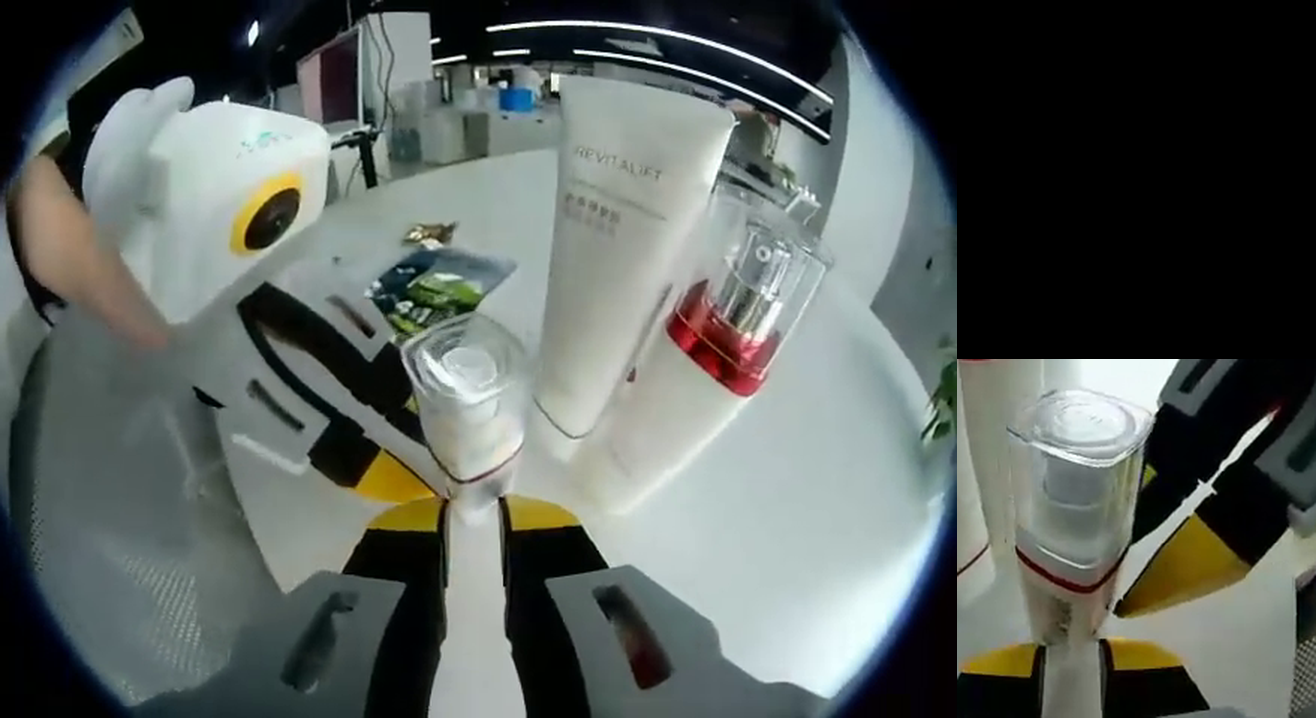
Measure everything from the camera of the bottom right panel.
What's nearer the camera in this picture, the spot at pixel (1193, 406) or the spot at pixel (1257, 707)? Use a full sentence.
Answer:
Between the spot at pixel (1193, 406) and the spot at pixel (1257, 707), the one closer to the camera is the spot at pixel (1193, 406).
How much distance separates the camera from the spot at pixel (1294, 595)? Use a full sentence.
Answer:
From where the picture was taken, the spot at pixel (1294, 595) is about 7.8 inches away.
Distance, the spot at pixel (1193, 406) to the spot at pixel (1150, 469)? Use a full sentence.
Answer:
Going straight from the spot at pixel (1193, 406) to the spot at pixel (1150, 469) covers 1.1 inches.
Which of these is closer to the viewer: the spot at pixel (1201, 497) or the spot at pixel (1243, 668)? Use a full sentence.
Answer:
Comparing the spot at pixel (1201, 497) with the spot at pixel (1243, 668), the nearer to the camera is the spot at pixel (1243, 668).
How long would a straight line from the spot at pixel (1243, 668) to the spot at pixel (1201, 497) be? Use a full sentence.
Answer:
The estimated distance from the spot at pixel (1201, 497) to the spot at pixel (1243, 668) is 5.4 inches.
